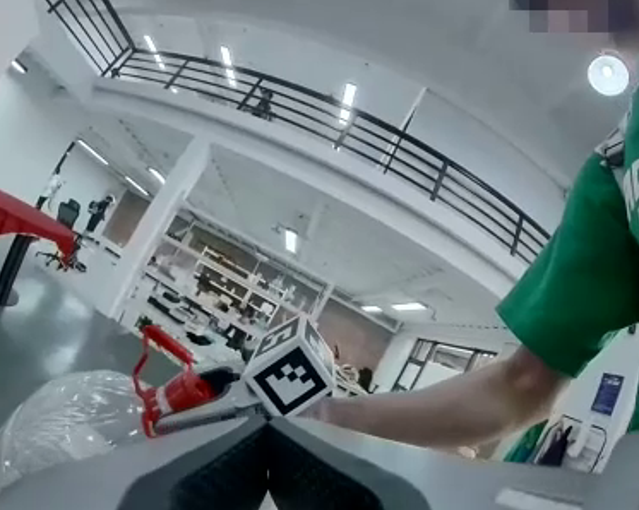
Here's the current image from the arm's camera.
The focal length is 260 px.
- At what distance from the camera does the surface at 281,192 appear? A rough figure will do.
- 4.0 m, roughly.
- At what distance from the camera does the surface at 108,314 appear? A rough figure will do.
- 2.2 m, roughly.
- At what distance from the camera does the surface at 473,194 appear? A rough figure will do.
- 3.3 m, roughly.
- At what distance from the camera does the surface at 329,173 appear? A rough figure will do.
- 2.8 m, roughly.
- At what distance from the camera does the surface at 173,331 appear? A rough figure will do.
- 2.5 m, roughly.
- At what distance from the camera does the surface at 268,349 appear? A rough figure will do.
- 0.2 m, roughly.
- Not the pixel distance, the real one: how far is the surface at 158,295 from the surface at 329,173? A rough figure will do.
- Around 2.4 m, point to point.
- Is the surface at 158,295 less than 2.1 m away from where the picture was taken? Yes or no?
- no
